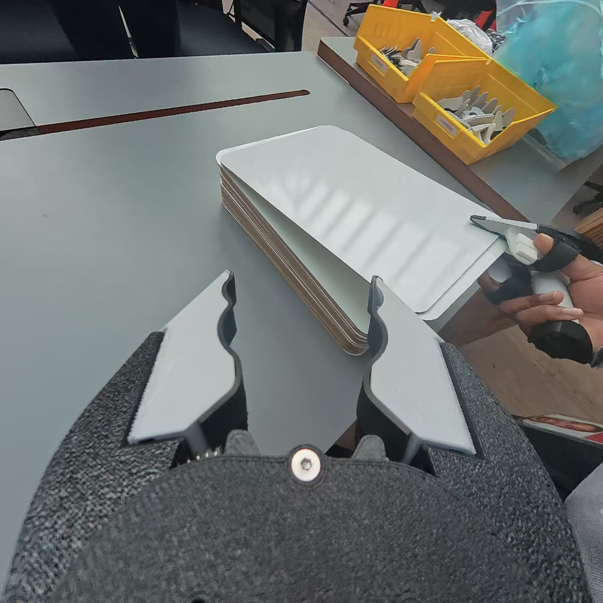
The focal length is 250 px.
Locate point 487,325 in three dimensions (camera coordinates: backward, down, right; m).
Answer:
(-0.983, 0.093, 0.724)

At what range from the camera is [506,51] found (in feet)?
2.083

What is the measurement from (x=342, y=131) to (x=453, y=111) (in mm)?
385

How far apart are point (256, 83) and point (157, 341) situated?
0.701 meters

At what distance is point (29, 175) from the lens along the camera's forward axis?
1.099ft

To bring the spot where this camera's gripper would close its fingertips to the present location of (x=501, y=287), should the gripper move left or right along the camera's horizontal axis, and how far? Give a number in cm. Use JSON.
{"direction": "right", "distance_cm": 23.7}

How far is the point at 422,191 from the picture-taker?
1.161 feet

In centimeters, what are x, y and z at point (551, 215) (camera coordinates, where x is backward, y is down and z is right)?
(-57.7, -19.6, 57.1)

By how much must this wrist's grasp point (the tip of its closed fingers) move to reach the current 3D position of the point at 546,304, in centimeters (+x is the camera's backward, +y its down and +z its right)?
(-10.4, 1.7, 24.9)

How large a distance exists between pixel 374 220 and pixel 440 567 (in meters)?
0.326

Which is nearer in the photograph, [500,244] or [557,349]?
[557,349]

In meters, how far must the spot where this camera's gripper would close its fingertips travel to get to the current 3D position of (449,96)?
0.821

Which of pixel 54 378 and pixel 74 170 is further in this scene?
pixel 74 170

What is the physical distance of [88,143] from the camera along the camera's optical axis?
0.382 metres

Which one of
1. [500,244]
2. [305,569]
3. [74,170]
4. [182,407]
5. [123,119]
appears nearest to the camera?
[305,569]

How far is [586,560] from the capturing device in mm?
217

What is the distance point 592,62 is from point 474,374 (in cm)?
88.6

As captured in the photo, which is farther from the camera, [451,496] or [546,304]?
[546,304]

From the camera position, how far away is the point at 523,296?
0.295 m

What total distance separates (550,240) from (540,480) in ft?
1.025

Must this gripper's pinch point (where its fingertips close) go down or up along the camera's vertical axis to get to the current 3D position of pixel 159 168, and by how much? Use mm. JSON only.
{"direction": "up", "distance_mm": 193}

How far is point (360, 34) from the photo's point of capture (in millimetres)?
632

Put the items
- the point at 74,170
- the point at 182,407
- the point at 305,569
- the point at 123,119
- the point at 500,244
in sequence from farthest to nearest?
the point at 123,119, the point at 74,170, the point at 500,244, the point at 182,407, the point at 305,569

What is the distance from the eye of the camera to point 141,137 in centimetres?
41.4

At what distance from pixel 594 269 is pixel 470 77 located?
0.694 metres

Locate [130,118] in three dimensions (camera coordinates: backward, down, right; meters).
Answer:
(-0.428, -0.310, -0.290)

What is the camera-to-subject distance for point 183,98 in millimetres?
484
